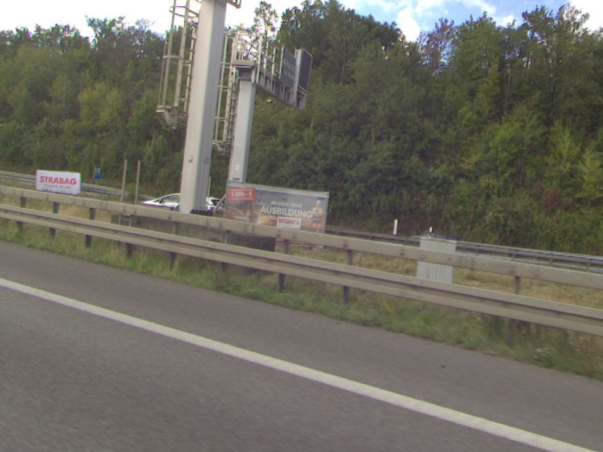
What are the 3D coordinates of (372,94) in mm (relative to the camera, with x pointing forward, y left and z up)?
(60553, -7171, 12694)

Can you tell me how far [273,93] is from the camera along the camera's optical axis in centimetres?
2423

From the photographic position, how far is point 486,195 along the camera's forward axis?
5349cm

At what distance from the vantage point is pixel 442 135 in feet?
197

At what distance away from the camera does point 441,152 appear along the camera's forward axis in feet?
194

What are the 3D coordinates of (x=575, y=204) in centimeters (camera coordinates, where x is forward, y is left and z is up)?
(5256, -2445, 189)

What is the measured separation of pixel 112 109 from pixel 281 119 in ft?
66.7

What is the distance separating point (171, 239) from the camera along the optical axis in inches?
452

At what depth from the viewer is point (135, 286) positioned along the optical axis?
387 inches

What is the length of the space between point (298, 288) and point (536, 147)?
170ft

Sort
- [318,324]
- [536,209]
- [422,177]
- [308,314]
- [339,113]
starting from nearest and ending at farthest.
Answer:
[318,324] → [308,314] → [536,209] → [422,177] → [339,113]

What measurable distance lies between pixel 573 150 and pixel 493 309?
51.5 meters

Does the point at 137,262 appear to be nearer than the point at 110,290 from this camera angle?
No

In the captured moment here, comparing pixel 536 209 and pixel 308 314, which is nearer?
pixel 308 314

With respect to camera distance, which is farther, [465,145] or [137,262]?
[465,145]

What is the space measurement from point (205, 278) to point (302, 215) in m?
9.97

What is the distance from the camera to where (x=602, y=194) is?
52563 millimetres

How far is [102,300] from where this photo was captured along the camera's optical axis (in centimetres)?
828

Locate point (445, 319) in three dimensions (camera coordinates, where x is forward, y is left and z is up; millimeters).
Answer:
(8657, -2095, -1302)

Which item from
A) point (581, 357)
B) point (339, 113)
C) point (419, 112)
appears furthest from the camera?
point (339, 113)

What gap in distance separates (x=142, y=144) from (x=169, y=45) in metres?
58.3

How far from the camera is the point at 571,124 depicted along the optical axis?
59.4m

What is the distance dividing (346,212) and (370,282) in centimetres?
4708
